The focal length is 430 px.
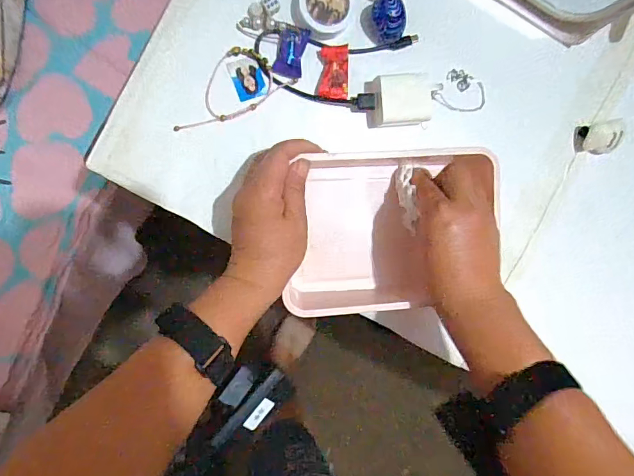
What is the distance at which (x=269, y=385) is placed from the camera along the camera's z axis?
0.31m

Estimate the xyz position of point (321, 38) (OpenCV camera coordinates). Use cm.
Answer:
(0.4, -18.5, 39.6)

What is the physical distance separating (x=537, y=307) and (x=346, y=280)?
1.104ft

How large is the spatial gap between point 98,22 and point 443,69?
0.54 meters

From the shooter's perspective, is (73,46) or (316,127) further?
(73,46)

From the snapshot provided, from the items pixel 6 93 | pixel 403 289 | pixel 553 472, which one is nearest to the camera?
pixel 553 472

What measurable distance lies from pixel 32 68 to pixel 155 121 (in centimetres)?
39.1

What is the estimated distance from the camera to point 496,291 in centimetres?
35.0

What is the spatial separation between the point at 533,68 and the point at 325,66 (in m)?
0.22

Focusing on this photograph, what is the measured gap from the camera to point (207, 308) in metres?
0.30

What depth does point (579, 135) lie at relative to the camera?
462mm

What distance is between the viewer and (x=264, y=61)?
1.289 feet

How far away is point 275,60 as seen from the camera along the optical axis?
0.40m

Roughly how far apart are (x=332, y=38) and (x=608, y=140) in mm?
306

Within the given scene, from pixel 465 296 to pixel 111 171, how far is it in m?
0.32

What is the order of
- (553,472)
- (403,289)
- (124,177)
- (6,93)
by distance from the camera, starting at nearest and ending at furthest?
(553,472)
(124,177)
(403,289)
(6,93)

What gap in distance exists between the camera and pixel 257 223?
334 mm

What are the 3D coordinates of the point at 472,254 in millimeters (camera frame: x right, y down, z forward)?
(128, 14, 356)

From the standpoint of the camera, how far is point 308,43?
39.5 centimetres

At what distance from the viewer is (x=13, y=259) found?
0.67 m

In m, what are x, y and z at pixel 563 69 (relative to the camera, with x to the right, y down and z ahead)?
(0.265, -0.181, 0.463)

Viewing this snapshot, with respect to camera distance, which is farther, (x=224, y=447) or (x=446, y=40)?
(x=446, y=40)

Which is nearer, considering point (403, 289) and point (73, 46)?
point (403, 289)
